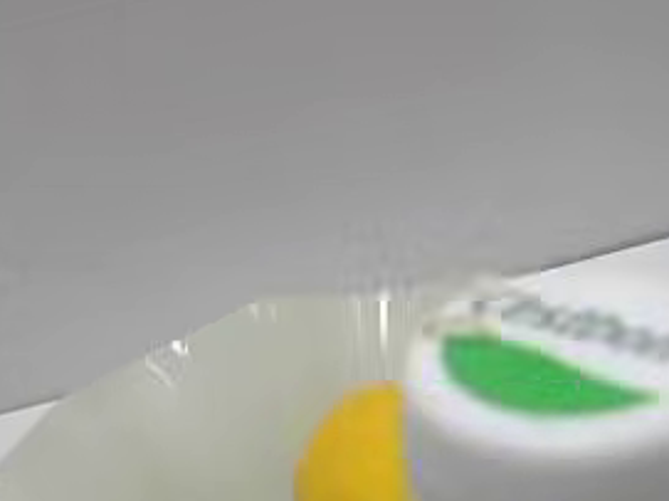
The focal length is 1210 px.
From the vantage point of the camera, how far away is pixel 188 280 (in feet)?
1.497

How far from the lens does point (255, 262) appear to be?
0.462 m

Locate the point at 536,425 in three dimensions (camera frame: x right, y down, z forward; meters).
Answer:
(0.017, 0.015, 0.099)

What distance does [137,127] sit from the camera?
1.404 ft

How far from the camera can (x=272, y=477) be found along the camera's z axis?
357 millimetres

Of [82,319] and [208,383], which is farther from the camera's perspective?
[82,319]

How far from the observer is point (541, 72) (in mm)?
472

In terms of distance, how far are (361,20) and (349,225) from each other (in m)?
0.079

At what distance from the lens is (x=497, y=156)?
18.90 inches

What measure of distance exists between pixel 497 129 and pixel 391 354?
14.0 cm

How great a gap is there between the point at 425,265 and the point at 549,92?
85 mm

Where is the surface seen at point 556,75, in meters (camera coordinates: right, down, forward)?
(0.087, -0.069, 0.475)

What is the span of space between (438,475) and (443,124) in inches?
14.68

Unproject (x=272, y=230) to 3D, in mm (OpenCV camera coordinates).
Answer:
(-23, -7, 460)

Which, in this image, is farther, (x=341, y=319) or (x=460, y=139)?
(x=460, y=139)

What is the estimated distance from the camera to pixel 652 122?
19.64 inches

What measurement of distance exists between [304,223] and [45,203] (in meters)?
0.092

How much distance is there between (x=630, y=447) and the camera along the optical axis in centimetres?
9.6

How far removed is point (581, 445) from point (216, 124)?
1.153ft

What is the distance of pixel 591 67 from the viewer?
18.86 inches

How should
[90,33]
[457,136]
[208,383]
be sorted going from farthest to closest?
[457,136]
[90,33]
[208,383]

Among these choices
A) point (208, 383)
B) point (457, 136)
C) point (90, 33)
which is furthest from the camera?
point (457, 136)

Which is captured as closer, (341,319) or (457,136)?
(341,319)
